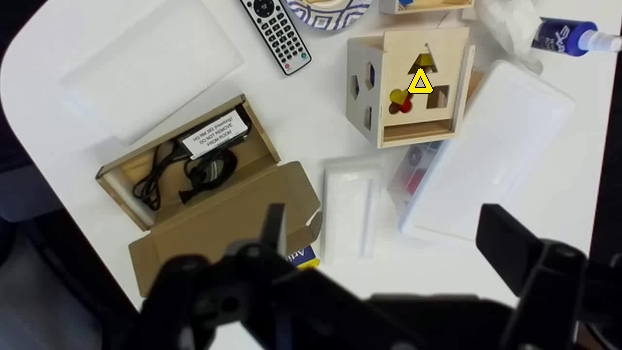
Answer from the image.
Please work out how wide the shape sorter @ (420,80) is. 7.6 inches.
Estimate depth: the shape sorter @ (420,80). 20.2 inches.
